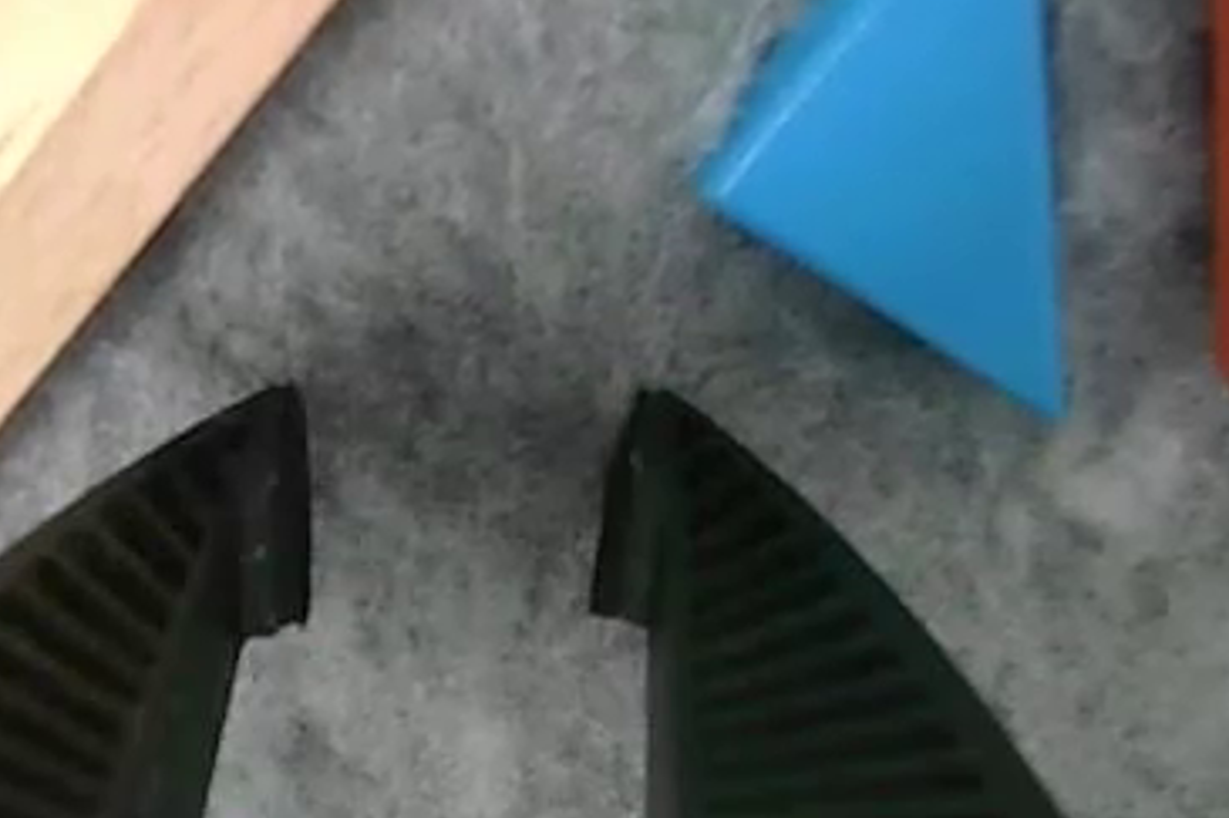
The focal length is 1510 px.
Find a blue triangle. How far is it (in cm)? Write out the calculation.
Location: (883, 153)
Opposite edges: (738, 111), (1047, 96)
Apparent size = √((1047 − 738)² + (111 − 96)²) = 309 px
True size ≈ 2.1 cm
Depth = focal length × true size ÷ apparent size = 1510 × 2.1 ÷ 309 = 10.3 cm
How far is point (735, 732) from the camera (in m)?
0.09
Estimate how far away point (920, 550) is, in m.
0.13
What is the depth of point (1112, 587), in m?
0.13
